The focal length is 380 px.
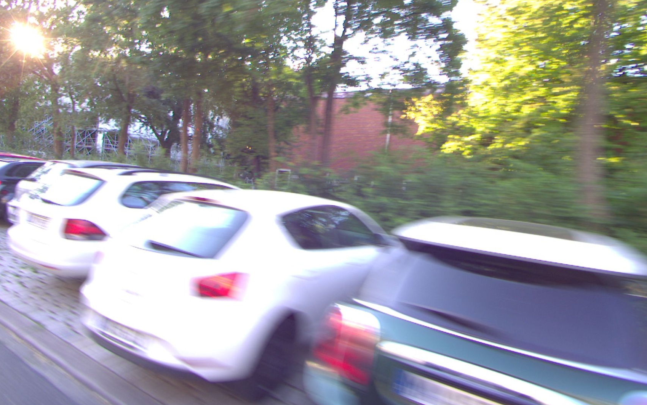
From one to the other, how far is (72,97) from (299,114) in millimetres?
12649

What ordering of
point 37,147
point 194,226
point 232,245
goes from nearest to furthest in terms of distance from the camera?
point 194,226, point 232,245, point 37,147

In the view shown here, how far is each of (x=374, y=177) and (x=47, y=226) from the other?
5698mm

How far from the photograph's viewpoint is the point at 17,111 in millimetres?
20738

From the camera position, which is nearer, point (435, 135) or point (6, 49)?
point (6, 49)

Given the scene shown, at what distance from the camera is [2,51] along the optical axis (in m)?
14.2

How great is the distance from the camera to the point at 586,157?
480cm

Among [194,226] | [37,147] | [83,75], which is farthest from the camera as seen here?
[37,147]

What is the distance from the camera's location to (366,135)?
26953 mm

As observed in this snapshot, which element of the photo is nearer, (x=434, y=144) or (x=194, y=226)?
(x=194, y=226)

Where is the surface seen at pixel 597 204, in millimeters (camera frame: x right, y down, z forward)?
(3573, 26, 4786)

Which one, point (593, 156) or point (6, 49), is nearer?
point (593, 156)

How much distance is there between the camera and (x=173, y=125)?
26.4 metres

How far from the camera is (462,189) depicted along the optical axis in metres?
6.95

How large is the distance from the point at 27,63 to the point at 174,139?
9.91 metres

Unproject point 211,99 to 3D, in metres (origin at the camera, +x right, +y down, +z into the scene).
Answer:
(-3.06, -2.72, 10.42)

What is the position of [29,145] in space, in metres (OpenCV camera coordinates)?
(-14.58, -2.70, 19.13)

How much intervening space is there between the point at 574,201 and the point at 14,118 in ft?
83.7

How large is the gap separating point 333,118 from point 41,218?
728 centimetres

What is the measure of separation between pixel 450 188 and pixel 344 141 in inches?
886

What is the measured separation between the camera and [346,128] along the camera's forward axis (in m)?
27.9

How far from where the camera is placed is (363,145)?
2710cm

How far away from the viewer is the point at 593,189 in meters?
4.82
